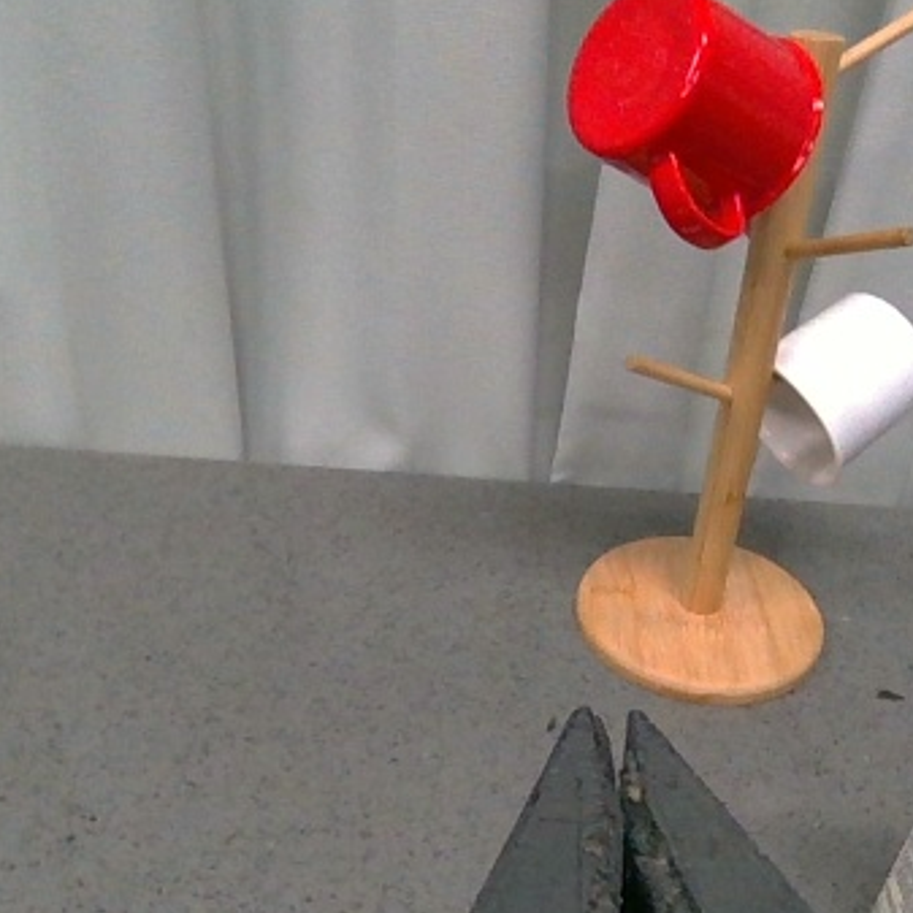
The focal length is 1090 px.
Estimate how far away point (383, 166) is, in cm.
58.0
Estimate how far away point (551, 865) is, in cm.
7.6
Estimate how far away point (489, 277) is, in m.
0.608
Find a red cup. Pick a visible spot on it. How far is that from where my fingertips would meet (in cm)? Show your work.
Where the fingertips would meet: at (603, 749), depth ≈ 10.2 cm
Red cup: at (697, 101), depth ≈ 36.5 cm
Ahead = object depth − fingertip depth = 36.5 − 10.2 = 26.3 cm
Right of the fingertips ≈ 5.9 cm
Down from the fingertips ≈ -17.2 cm
Total distance = √(ahead² + right² + down²) = √(26.3² + 5.9² + (-17.2)²) = 32.0 cm
